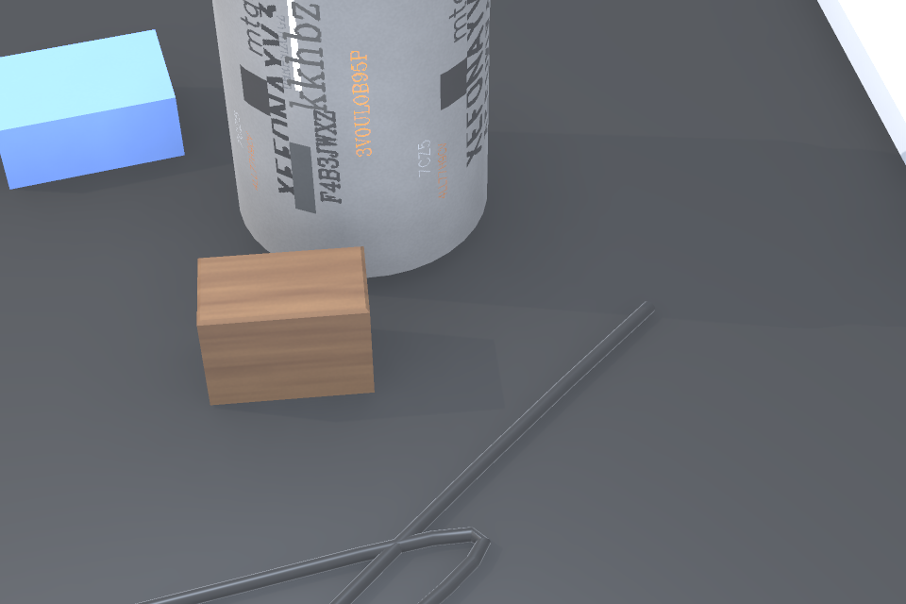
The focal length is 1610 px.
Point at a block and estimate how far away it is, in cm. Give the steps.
Location: (285, 325)
Edges: (198, 332), (369, 319)
Span in the image = √((369 - 198)² + (332 - 319)²) = 171 px
Actual span ≈ 4.1 cm
Depth = focal length · actual span / span in the image = 1610 · 4.1 / 171 = 38.6 cm
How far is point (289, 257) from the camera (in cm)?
39.8
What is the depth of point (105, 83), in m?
0.462
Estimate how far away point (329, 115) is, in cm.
38.9
